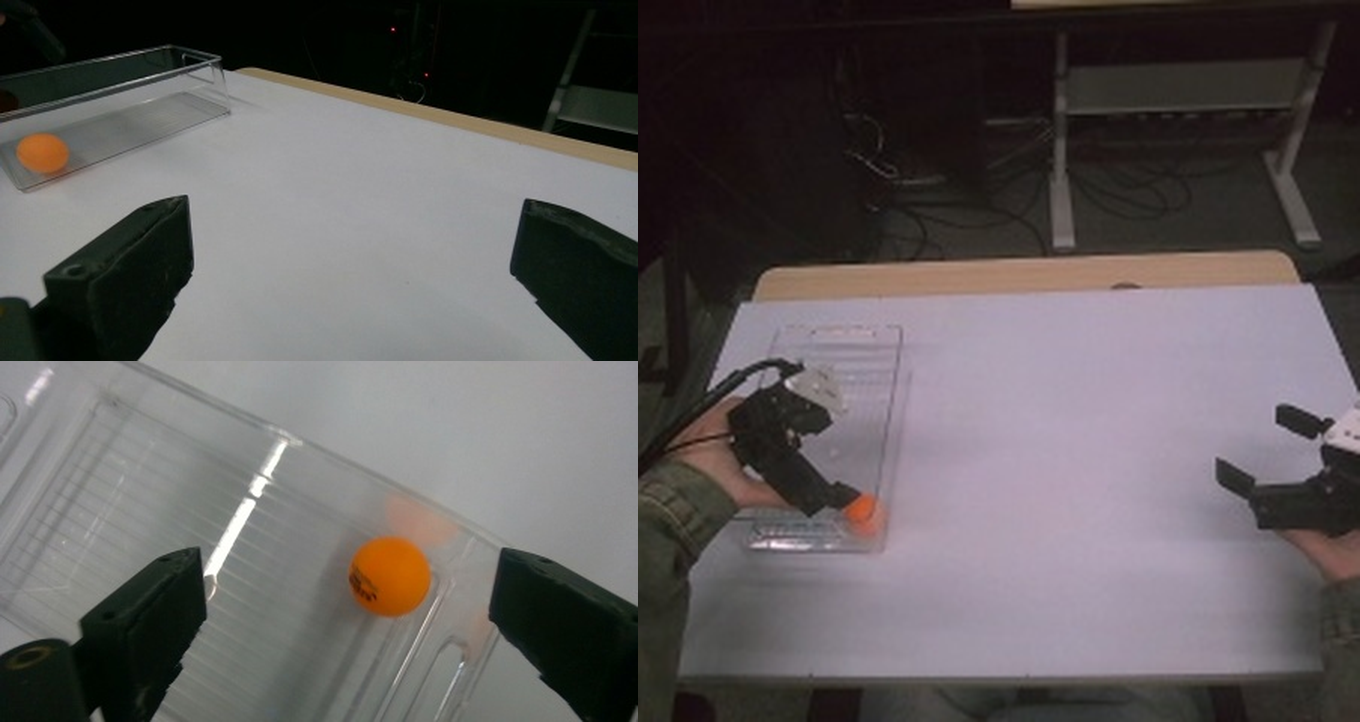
Input: What's the distance to the tray near 150,497 from the camera position?
Output: 20.7 cm from the camera.
Input: If I'm looking through this camera, how far away is the ball near 390,577?
Output: The depth is 15.0 cm.
Input: how far away is the ball near 390,577 from the surface at 41,591
Output: 21.8 cm
Input: Is the surface at 214,450 out past 9 cm from the camera? (yes/no)
Output: Yes
Input: How far off is the surface at 60,498 from whoever took this picture?
Output: Maybe 21.2 cm.
Input: Distance of the surface at 118,434 from the lens?
Output: I'd say 21.4 cm.
Input: dist the surface at 292,477 to the tray near 150,497?
Output: That's roughly 9.2 cm.
